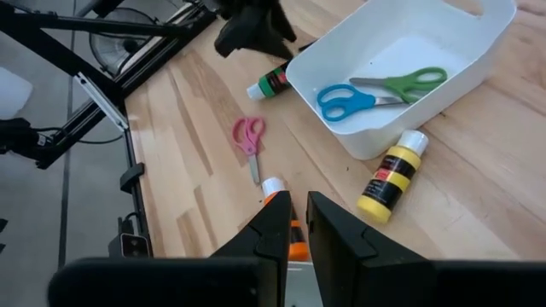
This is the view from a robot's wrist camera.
Could you estimate how far the cap @ [414, 140] is from the camera in cm?
Along the camera's viewing axis, the cap @ [414, 140] is 28.2 cm out.
I need to center on the cap @ [414, 140]. Shift left or right?
For alignment with the cap @ [414, 140], the direction of travel is right.
Should the jaws be shifted right to match up with the blue-handled scissors @ [361, 101]? Answer yes or no.
yes
Is the gripper more to the left than the paint bottle @ [401, 163] is? Answer yes or no.
yes
